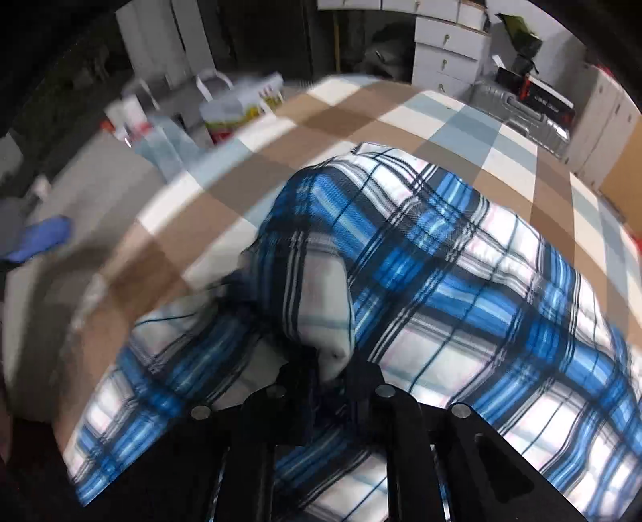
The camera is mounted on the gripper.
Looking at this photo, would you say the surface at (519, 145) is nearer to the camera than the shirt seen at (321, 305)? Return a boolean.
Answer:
False
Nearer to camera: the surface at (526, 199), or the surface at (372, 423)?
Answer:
Comparing how far the surface at (526, 199) and the surface at (372, 423) are from the camera, the nearer is the surface at (372, 423).
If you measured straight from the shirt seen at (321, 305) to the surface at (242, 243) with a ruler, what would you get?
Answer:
The segment joining the shirt seen at (321, 305) and the surface at (242, 243) has a length of 68 mm.
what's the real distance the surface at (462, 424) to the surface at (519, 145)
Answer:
The distance separating the surface at (462, 424) and the surface at (519, 145) is roughly 281 mm.
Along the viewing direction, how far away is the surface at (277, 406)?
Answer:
The depth at the surface at (277, 406) is 70 mm.
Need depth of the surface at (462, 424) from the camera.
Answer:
The estimated depth of the surface at (462, 424) from the camera is 60 mm.
